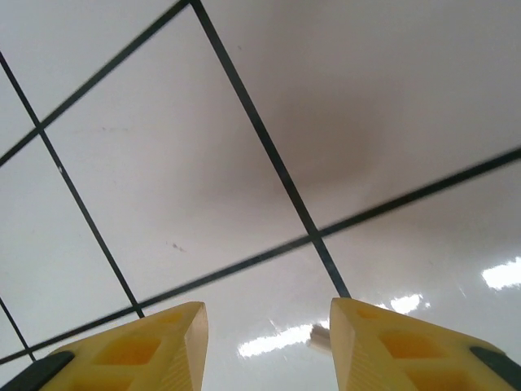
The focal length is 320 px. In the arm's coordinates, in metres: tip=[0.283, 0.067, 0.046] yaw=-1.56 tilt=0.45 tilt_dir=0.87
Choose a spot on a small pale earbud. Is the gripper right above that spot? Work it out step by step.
Small pale earbud: at (319, 336)
Going straight down, the gripper lands at: (298, 270)
Gap right in the picture ~ 0.009 m
Gap up in the picture ~ -0.028 m
Picture right, in the arm's axes = (cos(yaw), sin(yaw)) = (cos(-1.56), sin(-1.56)) = (0.011, -1.000)
Picture up, in the arm's axes = (-sin(yaw), cos(yaw)) = (1.000, 0.011)
Move = gap right * picture right + gap up * picture up = 0.009 * (0.011, -1.000) + (-0.028) * (1.000, 0.011) = (-0.028, -0.009) m
Goal = tip + move = (0.283, 0.067) + (-0.028, -0.009) = (0.255, 0.058) m
Distance to move = sqrt((-0.028)**2 + (-0.009)**2) = 0.029 m
Lined up (within 0.02 m)? 0.029 >= 0.02, so no
